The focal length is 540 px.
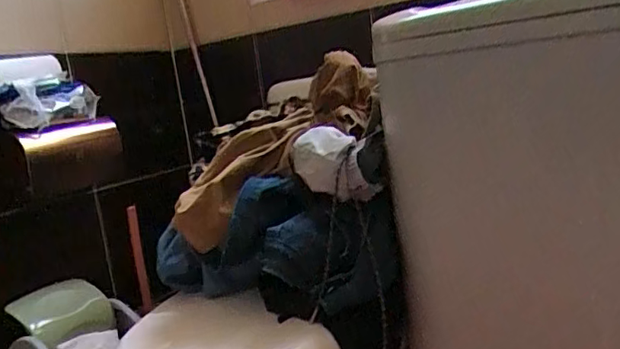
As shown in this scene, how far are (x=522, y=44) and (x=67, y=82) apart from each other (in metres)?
0.92

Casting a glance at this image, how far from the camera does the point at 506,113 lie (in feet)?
1.89

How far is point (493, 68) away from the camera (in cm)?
54.5

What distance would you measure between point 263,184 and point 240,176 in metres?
0.03

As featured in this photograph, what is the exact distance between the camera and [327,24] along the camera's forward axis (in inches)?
42.29

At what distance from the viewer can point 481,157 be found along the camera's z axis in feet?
2.04

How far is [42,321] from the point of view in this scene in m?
1.00

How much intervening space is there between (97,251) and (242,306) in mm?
740

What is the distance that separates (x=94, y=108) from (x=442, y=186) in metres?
0.80

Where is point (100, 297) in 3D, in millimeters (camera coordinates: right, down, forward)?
(-417, 245, 1064)

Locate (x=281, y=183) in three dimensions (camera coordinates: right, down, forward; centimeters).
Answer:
(-3.7, 1.1, 69.4)

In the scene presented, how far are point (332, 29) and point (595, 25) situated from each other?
0.63m

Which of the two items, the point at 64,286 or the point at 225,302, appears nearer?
the point at 225,302

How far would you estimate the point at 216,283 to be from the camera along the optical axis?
0.74 meters

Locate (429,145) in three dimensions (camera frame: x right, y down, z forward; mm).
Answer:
(146, -35, 654)

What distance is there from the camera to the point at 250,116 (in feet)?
2.86

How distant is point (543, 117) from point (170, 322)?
53.6 centimetres

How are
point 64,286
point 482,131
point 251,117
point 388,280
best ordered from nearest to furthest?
point 482,131 < point 388,280 < point 251,117 < point 64,286

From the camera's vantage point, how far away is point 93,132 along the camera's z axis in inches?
42.20

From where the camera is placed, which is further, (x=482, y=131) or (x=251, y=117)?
(x=251, y=117)

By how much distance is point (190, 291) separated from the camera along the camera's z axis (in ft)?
2.52

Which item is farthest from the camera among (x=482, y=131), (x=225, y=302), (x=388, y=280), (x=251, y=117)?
(x=251, y=117)

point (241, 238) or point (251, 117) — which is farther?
point (251, 117)
